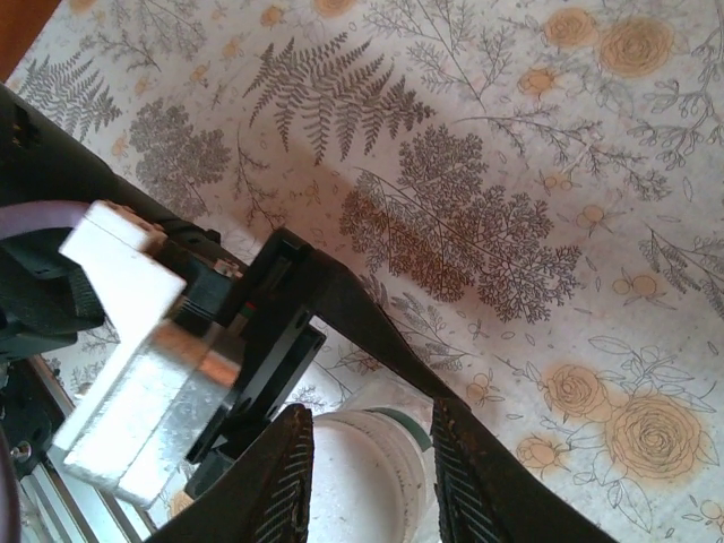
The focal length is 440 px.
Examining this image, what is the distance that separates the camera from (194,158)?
0.357 m

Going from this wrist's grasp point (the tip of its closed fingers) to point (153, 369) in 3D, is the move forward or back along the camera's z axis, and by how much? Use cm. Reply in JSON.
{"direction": "forward", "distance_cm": 4.3}

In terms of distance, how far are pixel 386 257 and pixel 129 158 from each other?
25.6cm

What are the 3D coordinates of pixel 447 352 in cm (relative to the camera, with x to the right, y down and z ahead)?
(5.0, 4.6, 26.2)

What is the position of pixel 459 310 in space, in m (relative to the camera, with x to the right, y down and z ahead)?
(0.058, 0.021, 0.264)

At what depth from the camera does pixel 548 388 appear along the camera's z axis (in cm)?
24.1

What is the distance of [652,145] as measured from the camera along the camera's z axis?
0.804 feet

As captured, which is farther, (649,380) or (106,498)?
(106,498)

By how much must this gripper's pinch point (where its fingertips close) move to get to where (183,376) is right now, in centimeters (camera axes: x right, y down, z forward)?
(-6.0, 0.0, 4.5)

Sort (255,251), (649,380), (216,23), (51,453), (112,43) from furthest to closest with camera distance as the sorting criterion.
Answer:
1. (112,43)
2. (216,23)
3. (51,453)
4. (255,251)
5. (649,380)

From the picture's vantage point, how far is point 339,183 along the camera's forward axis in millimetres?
307

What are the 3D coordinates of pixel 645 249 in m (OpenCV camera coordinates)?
(0.153, -0.014, 0.237)

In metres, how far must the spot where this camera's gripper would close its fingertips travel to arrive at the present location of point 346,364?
0.188

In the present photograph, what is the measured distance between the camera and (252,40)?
359 millimetres

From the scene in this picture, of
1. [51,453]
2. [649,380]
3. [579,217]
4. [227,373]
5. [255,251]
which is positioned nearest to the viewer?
[227,373]

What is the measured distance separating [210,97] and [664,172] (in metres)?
0.330

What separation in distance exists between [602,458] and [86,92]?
512 millimetres

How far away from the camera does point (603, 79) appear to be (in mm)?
260

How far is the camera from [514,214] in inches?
10.38

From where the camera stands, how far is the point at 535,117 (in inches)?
10.63

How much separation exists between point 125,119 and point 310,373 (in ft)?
0.958

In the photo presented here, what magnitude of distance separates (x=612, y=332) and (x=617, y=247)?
0.154 feet

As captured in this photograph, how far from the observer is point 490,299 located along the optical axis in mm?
260

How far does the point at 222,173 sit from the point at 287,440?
0.307m

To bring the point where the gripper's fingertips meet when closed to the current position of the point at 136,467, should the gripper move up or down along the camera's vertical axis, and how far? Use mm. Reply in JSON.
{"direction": "down", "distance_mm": 30}

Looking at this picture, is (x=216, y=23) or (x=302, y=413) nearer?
(x=302, y=413)

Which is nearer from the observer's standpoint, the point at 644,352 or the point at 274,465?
the point at 274,465
